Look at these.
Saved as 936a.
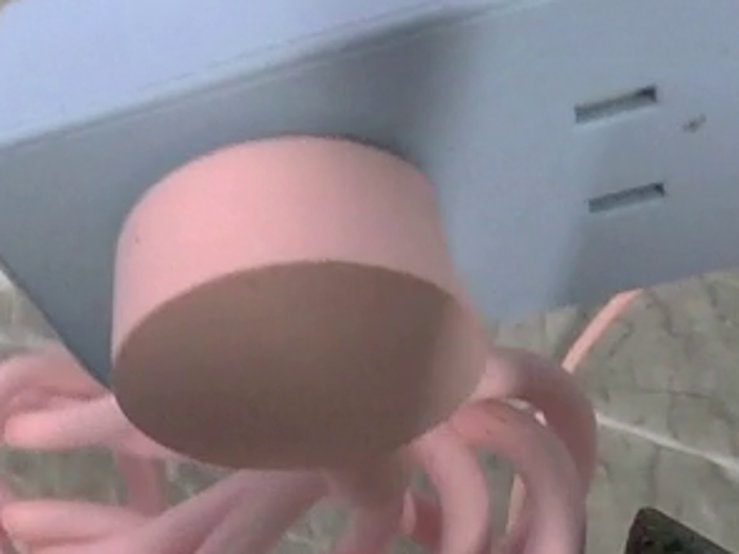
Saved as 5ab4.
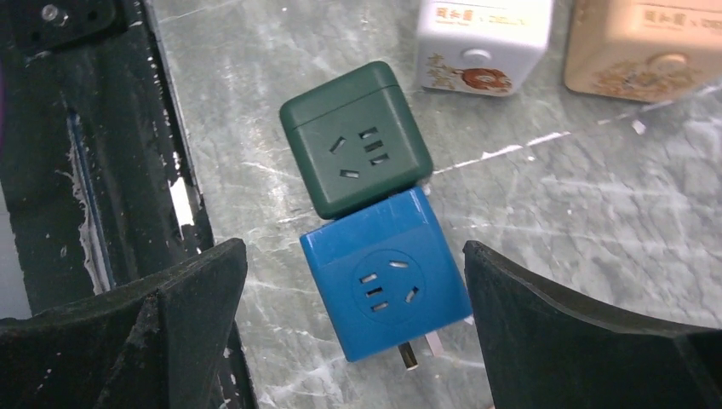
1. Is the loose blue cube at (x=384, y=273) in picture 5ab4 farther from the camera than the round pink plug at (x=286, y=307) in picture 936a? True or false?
true
